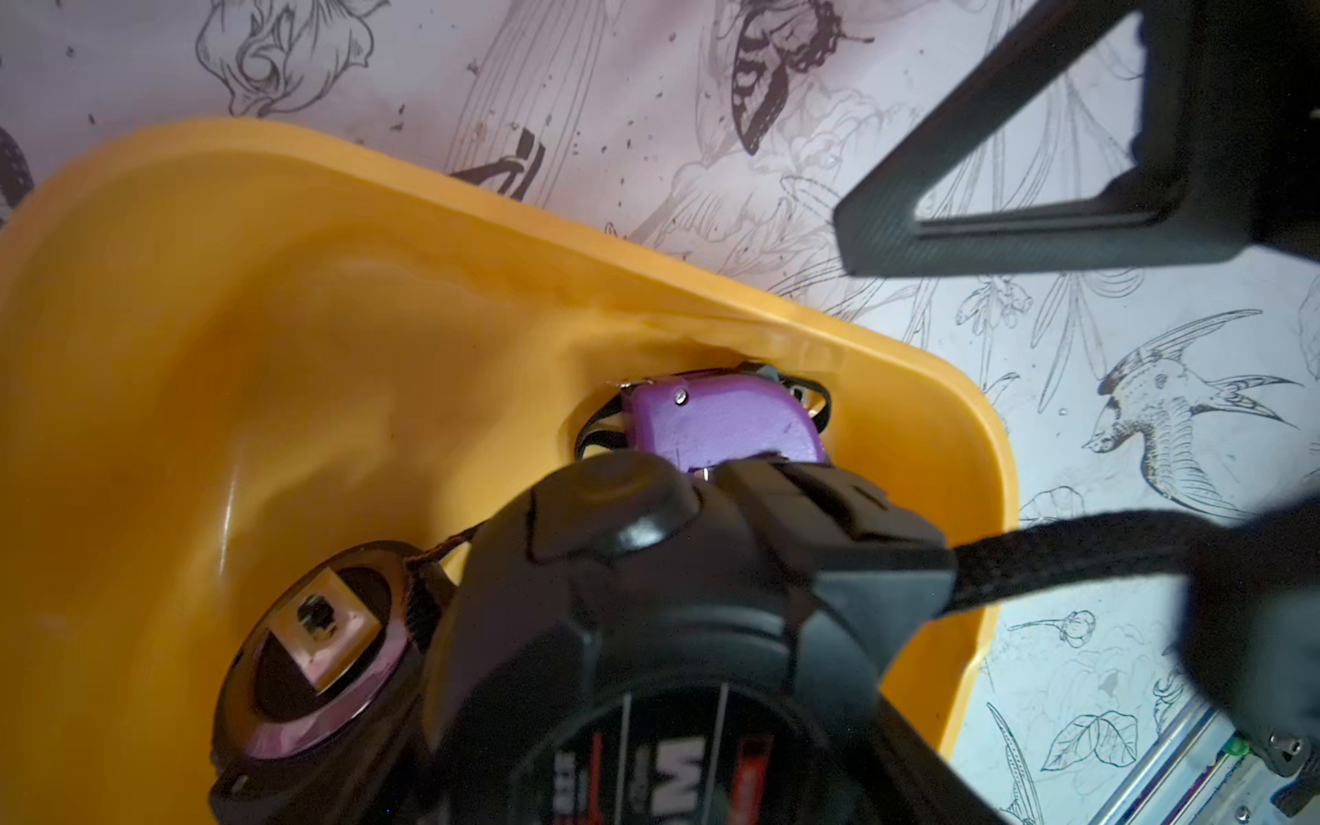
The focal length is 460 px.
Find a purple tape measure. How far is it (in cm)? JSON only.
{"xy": [708, 416], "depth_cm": 14.4}
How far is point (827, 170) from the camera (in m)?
0.176
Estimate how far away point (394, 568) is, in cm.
12.7
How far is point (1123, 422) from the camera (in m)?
0.222
